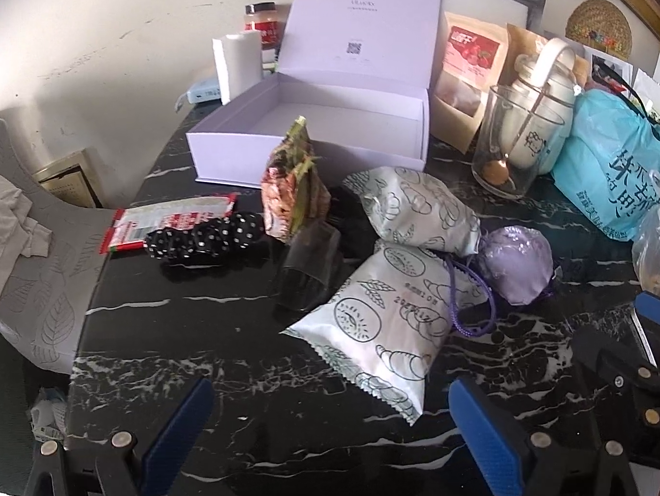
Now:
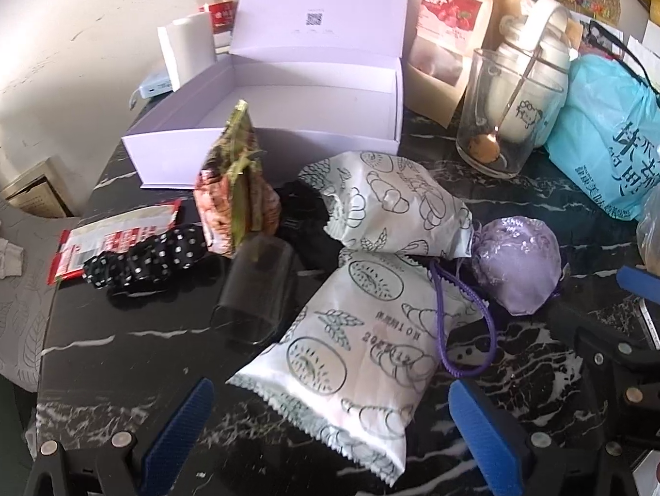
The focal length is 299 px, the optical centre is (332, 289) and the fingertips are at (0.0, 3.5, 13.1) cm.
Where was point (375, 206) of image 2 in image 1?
[406, 207]
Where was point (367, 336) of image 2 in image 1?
[398, 299]
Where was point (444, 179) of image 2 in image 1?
[460, 196]
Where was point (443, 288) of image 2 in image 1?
[455, 274]
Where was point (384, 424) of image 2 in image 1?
[408, 367]
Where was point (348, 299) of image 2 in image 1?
[384, 273]
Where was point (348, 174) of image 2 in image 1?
[384, 184]
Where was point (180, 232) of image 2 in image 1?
[242, 216]
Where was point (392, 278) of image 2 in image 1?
[417, 262]
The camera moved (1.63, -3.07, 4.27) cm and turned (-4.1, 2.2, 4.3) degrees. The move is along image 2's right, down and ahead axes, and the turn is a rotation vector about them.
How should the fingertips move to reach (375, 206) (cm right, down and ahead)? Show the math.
Same point in image 1: (406, 207)
Lens distortion: too large to triangulate
Depth ≈ 14.5 cm
Right of the camera = (x − centre x) × depth / focal length = (375 − 332) × 14.5 / 299 = 2.1 cm
Down from the camera = (y − centre y) × depth / focal length = (206 − 289) × 14.5 / 299 = -4.0 cm
Offset = (right, down, depth) − fingertips = (2.1, -4.0, 14.5) − (0.0, 3.5, 13.1) = (2.1, -7.5, 1.4) cm
If I closed now, would that point be between the fingertips? no
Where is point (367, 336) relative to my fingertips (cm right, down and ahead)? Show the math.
Same point in image 1: (398, 299)
Lens distortion: small
Corrected for the turn = (398, 299) rotated by (4.1, -2.2, -4.3) degrees = (386, 273)
Shift in y = 273 − 336 = -63 px
Pixels from centre = 273 − 289 = -16 px
Depth = (focal length × move down − pixels from centre × move ahead) / shift = (299 × (-3.07) − (-16) × 4.27) / (-63) = (-917.93 − (-68.32)) / (-63) = -849.61 / (-63) = 13.5 cm
Right of the camera = (x − centre x) × depth / focal length = (367 − 332) × 13.5 / 299 = 1.6 cm
Down from the camera = (y − centre y) × depth / focal length = (336 − 289) × 13.5 / 299 = 2.1 cm
Offset = (right, down, depth) − fingertips = (1.6, 2.1, 13.5) − (0.0, 3.5, 13.1) = (1.6, -1.4, 0.4) cm
If I closed now, would that point be between the fingertips? maybe
